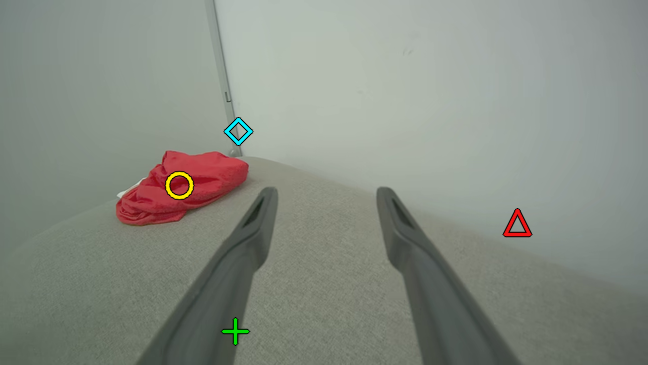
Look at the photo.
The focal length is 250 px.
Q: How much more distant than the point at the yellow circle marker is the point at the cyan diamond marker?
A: Approximately 22.7 inches.
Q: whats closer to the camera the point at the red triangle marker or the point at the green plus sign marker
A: The point at the green plus sign marker.
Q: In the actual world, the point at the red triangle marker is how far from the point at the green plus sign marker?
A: Approximately 23.3 inches.
